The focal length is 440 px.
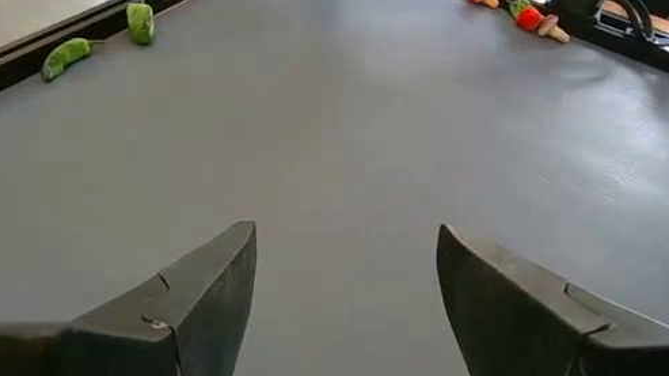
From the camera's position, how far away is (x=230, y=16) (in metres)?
0.427

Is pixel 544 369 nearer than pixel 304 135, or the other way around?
pixel 544 369

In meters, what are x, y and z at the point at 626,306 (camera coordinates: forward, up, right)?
(0.295, -0.075, 0.186)

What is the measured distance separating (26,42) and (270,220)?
24.1 cm

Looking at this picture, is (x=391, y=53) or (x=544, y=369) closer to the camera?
(x=544, y=369)

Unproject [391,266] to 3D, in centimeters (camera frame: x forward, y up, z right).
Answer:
(27.6, -4.8, 3.5)

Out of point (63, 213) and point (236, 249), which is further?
point (63, 213)

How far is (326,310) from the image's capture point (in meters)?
0.248

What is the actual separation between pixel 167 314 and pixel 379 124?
1.033 ft

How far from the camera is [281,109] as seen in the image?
352 millimetres

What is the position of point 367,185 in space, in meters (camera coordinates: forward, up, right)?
(0.317, 0.002, 0.023)

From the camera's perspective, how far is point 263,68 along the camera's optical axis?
383mm

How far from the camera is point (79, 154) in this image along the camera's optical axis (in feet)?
0.919

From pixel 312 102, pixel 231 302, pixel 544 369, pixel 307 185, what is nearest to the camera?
pixel 544 369

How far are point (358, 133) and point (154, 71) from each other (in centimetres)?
17.7

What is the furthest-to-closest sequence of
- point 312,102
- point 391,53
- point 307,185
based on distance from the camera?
1. point 391,53
2. point 312,102
3. point 307,185

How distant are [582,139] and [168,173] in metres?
0.357

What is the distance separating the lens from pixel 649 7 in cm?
78.7

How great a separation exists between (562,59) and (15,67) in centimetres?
53.5

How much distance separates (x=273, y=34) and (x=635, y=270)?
0.353 m

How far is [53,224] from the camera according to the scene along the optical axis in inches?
9.61

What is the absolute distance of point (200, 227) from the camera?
0.265m

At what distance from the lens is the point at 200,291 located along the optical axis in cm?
7.1
